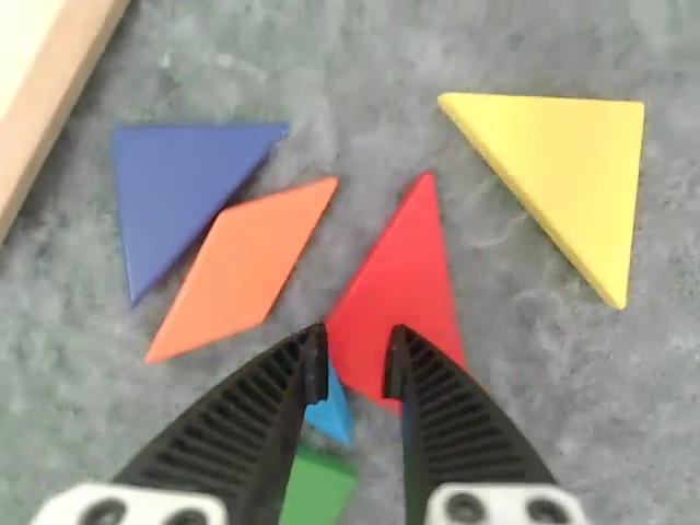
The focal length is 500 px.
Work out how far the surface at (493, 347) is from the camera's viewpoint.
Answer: Its depth is about 174 millimeters.
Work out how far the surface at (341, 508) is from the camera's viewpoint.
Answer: Its depth is about 163 millimeters.
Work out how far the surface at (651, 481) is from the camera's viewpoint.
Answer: Its depth is about 196 millimeters.
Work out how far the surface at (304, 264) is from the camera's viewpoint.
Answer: Its depth is about 157 millimeters.
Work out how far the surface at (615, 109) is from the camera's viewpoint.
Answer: Its depth is about 164 millimeters.
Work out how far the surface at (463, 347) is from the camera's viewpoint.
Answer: Its depth is about 171 millimeters.
